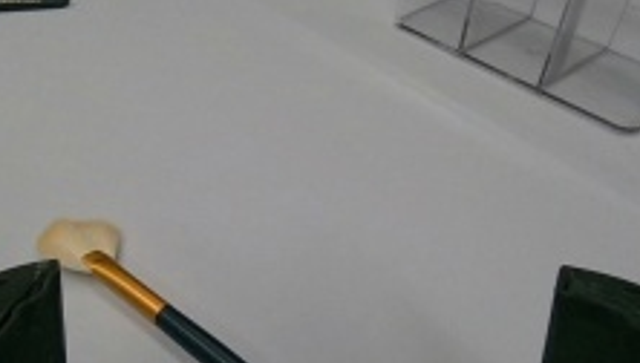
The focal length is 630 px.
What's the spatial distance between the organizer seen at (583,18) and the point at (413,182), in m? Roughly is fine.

Approx. 0.10m

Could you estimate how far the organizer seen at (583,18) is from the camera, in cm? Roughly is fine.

Approx. 26cm

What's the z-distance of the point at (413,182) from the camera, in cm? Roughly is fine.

Approx. 24cm

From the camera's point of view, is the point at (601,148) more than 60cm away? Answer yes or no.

No

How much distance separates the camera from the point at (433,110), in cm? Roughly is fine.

Approx. 27cm

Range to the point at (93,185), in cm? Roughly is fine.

Approx. 23cm

